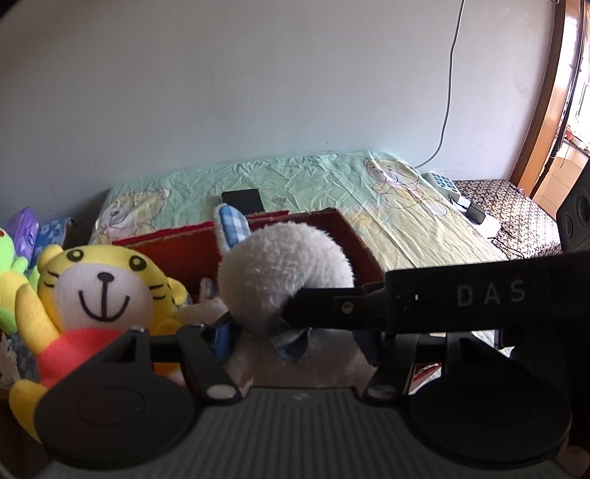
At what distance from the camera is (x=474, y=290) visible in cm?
6.3

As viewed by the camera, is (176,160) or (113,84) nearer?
(113,84)

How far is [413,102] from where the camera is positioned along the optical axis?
674 millimetres

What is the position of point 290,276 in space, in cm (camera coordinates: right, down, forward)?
(-0.5, 1.2, 11.6)

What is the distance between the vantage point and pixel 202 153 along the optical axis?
577mm

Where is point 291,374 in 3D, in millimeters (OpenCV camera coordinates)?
(-5, 60, 120)

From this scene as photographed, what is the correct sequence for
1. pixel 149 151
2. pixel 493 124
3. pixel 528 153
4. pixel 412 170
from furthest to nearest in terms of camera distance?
pixel 528 153 > pixel 493 124 > pixel 412 170 > pixel 149 151

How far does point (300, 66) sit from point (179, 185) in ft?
1.221

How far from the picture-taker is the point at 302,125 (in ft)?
2.045

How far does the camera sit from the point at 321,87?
1.873 feet

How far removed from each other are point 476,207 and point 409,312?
858 millimetres

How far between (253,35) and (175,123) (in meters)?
0.249

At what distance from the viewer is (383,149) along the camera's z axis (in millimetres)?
756

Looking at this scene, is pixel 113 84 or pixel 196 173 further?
pixel 196 173

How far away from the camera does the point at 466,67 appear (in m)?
0.630

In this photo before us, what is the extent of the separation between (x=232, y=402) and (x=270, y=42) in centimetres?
61.8

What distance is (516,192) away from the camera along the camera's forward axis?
100.0 cm

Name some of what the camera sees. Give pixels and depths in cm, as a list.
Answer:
- yellow tiger plush [99,287]: 15.0 cm
- open red box [351,241]: 26.4 cm
- black phone [242,200]: 49.1 cm
- white plush bunny [284,265]: 11.7 cm
- bear-print sheet [368,199]: 54.8 cm
